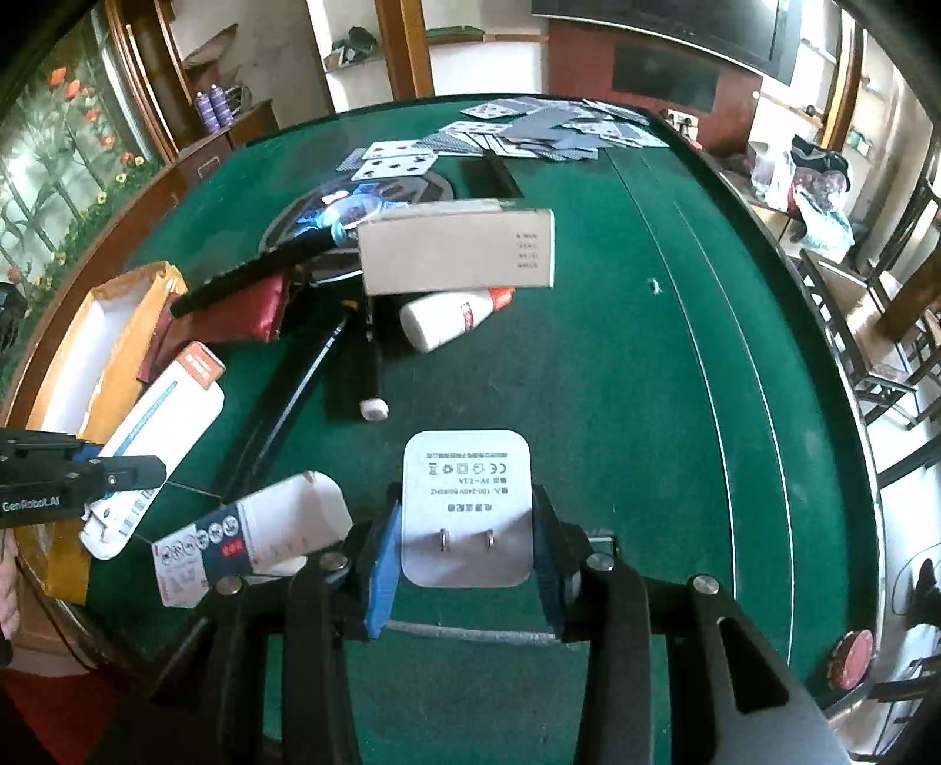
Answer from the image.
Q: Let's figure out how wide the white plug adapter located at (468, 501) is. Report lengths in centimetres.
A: 3.9cm
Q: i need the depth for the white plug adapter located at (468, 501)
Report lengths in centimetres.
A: 10.6cm
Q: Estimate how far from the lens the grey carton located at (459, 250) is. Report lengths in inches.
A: 6.8in
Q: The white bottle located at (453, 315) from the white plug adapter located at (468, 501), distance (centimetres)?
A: 11.0cm
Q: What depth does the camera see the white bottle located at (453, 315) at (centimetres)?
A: 18.7cm
